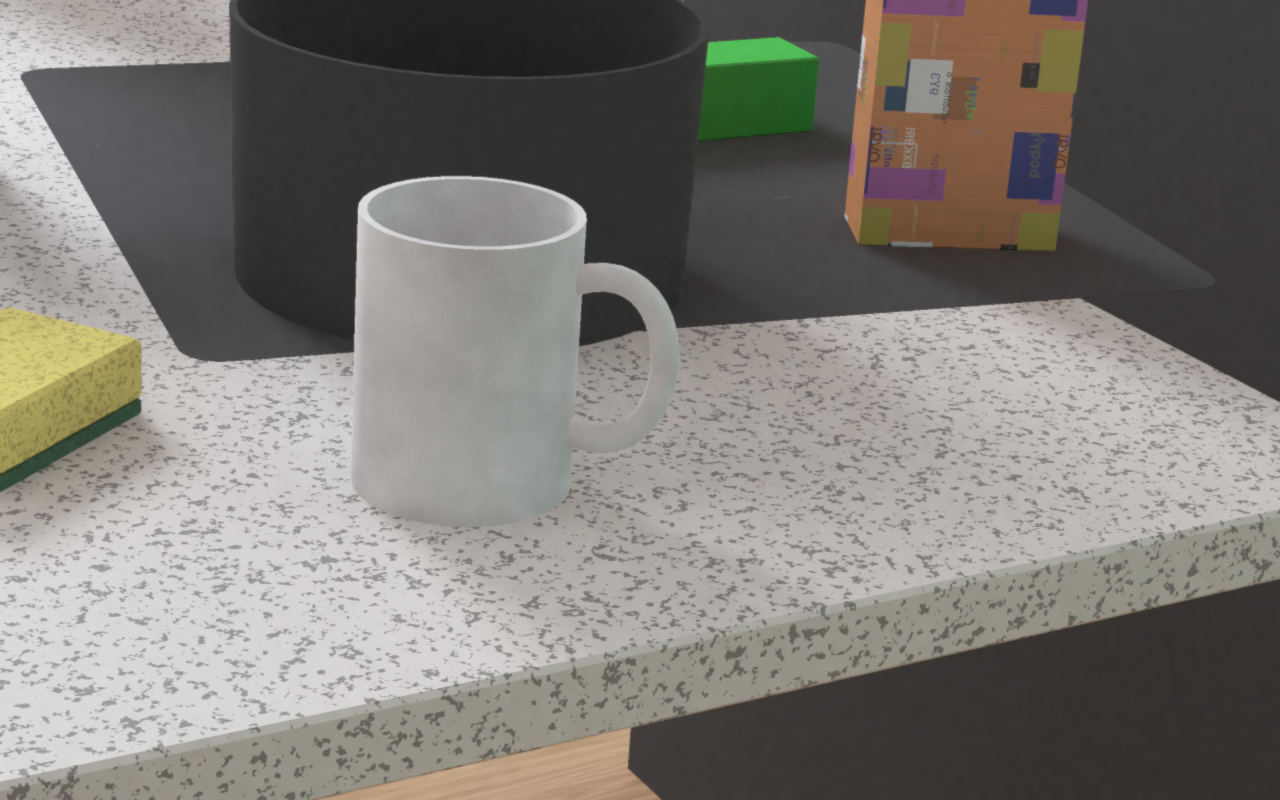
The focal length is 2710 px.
Compute the depth of the mug near (482,350) in camera coordinates. (in m) Reply in plain English.
0.913 m or so.
If you measured straight from the pot near (460,126) to the mug near (482,350) with a ruler, what would you get? (in m) Reply in plain English.
Straight line: 0.163 m.
distance from the spot at pixel (34,745) to the spot at pixel (875,585)? (in m) Reply in plain English.
About 0.290 m.
Guess how far the pot near (460,126) is from the lens. (in m) Reply in plain English.
Its depth is about 1.049 m.
